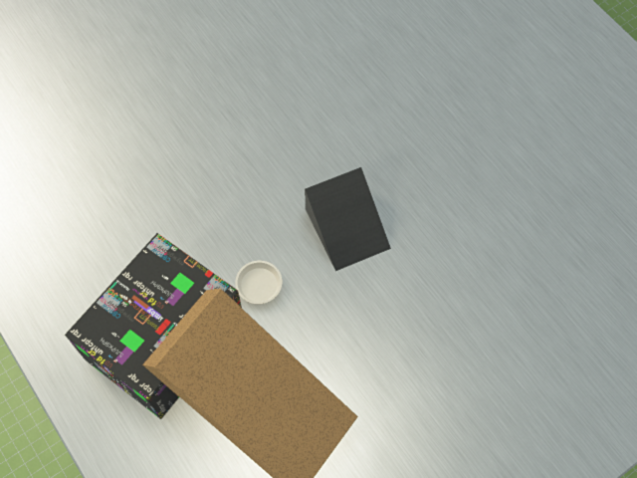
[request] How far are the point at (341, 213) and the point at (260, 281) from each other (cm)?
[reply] 12
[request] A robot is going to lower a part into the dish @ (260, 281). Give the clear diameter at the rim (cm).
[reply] 5
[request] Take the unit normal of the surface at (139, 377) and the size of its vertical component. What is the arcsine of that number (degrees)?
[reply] 90
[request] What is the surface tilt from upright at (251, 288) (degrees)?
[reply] 90
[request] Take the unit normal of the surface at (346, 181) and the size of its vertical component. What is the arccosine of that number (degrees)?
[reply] 30
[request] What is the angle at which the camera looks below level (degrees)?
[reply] 65
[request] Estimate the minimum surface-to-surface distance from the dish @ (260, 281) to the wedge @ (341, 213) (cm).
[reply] 6
